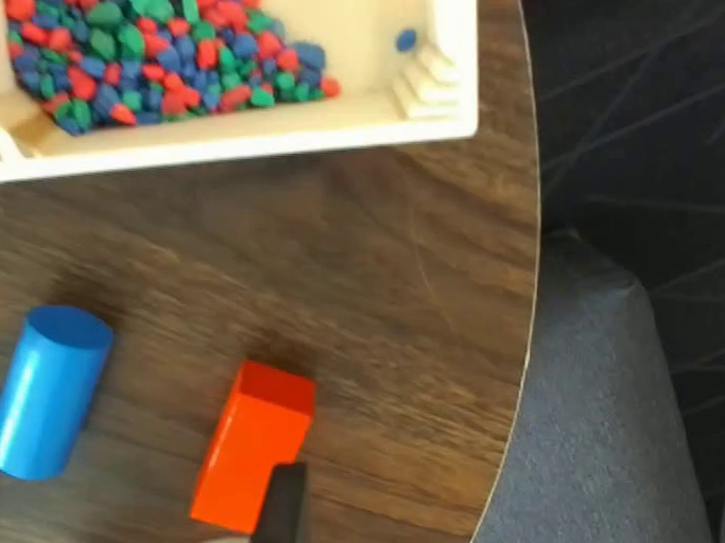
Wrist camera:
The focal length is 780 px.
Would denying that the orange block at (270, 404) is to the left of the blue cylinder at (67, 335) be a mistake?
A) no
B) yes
A
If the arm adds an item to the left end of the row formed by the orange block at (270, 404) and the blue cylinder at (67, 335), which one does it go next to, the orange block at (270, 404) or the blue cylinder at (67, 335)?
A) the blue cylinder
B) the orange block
A
